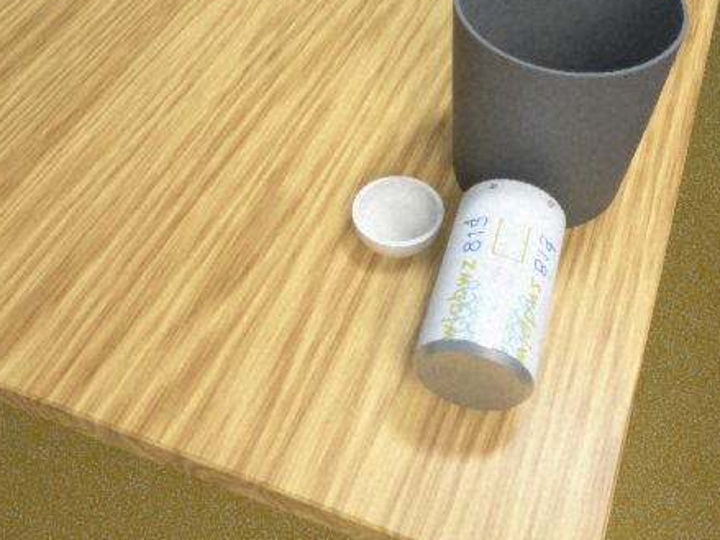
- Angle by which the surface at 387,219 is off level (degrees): 0
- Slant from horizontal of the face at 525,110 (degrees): 87
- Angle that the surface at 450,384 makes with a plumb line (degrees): 0
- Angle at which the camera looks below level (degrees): 54
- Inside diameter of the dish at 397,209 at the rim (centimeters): 5.1
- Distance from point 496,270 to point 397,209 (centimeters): 12.3
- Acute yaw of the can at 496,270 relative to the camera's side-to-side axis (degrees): 73
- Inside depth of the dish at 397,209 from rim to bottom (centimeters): 1.7
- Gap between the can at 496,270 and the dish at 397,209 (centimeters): 1.1
